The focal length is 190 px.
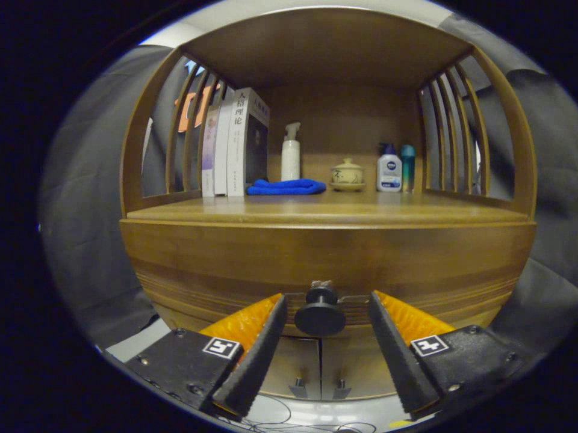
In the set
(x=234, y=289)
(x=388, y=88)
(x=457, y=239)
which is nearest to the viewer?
(x=457, y=239)

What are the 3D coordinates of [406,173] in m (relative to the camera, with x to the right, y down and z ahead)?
(0.314, -0.139, 0.445)

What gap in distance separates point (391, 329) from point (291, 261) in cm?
9.5

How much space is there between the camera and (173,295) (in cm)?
19.8

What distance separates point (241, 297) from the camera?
0.17 meters

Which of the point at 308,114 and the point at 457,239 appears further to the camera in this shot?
the point at 308,114

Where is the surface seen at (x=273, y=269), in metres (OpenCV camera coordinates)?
(-0.015, 0.050, 0.156)

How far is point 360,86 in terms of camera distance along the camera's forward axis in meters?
0.43

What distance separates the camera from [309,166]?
53.6 centimetres

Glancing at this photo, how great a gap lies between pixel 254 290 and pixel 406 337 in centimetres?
13.4

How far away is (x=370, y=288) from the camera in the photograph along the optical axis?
144mm

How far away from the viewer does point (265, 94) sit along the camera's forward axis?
1.690ft

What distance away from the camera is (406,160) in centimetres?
44.0

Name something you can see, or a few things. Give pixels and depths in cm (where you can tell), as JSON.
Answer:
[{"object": "drawer knob", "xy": [320, 313], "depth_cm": 11.6}, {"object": "white pump bottle", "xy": [291, 153], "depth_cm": 47.8}, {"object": "small lidded ceramic cup", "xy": [347, 174]}, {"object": "countertop", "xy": [328, 211]}, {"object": "folded blue cloth", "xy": [286, 187]}, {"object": "white-and-blue bottle", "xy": [388, 169]}]

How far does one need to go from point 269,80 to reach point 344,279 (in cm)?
58.7

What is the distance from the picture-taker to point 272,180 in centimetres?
54.8

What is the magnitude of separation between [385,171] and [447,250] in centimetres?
37.9

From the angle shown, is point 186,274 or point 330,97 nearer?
point 186,274
